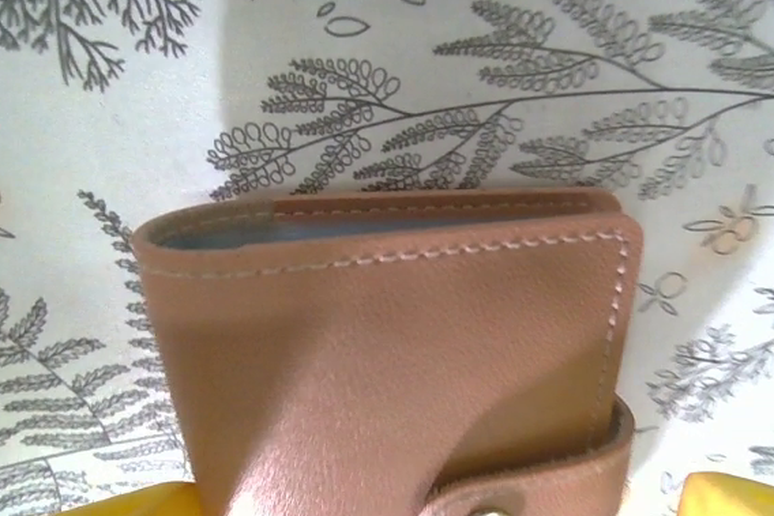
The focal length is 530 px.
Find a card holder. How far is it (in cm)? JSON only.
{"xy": [386, 392], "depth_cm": 7.9}
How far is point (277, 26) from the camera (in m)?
0.07
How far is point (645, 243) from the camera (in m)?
0.10
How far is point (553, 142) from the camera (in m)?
0.09
